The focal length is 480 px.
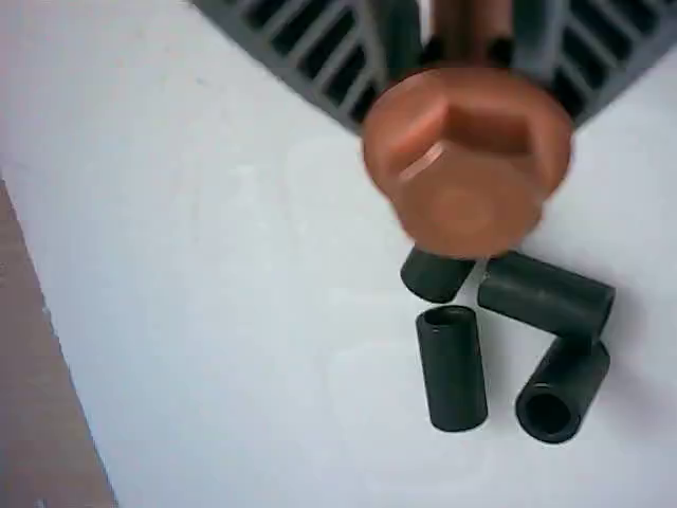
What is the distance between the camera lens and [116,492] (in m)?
0.203

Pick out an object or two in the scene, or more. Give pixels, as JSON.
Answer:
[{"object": "copper bolt", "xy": [465, 160]}]

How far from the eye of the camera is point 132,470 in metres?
0.207
